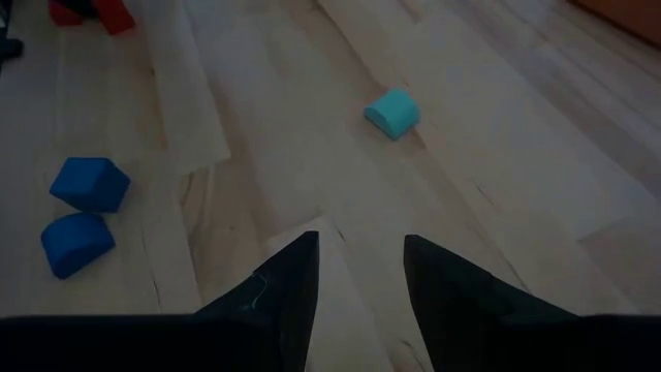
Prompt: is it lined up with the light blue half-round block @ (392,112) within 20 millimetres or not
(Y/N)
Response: N

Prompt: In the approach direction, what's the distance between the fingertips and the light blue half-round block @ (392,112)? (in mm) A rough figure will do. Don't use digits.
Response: One hundred sixty-five millimetres

